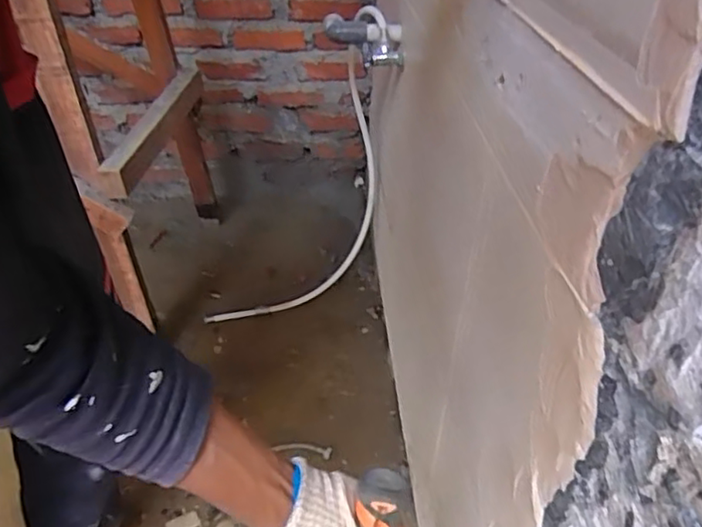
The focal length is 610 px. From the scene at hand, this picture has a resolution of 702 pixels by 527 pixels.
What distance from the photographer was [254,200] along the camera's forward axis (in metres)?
1.734

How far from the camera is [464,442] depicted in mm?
680

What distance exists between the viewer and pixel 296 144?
5.635 ft

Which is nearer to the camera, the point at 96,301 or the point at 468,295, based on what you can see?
the point at 96,301

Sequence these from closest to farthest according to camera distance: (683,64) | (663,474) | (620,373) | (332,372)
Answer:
1. (683,64)
2. (663,474)
3. (620,373)
4. (332,372)

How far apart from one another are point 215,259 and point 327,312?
1.177 feet

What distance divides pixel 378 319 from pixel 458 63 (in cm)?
80.7

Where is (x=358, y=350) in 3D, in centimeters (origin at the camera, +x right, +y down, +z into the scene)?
(1.7, 18.9, 133.8)

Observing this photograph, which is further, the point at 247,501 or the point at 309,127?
the point at 309,127

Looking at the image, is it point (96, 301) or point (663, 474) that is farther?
point (96, 301)

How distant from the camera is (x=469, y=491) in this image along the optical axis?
646 mm

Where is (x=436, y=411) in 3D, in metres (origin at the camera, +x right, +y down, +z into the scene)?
(0.113, 0.195, 0.808)

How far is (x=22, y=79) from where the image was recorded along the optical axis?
0.520 metres

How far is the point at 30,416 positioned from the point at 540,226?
35.3cm

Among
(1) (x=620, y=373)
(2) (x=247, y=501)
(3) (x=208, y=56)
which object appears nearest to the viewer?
(1) (x=620, y=373)

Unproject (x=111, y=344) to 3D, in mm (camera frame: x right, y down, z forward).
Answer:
(-143, 48, 367)

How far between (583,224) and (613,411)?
11.5 cm

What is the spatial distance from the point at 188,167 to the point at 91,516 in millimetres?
916

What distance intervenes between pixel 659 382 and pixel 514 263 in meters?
0.195

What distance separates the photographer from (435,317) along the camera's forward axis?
82.4cm

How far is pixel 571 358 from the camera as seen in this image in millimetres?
399

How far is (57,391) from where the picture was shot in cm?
34.6

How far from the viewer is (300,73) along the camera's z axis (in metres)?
1.603
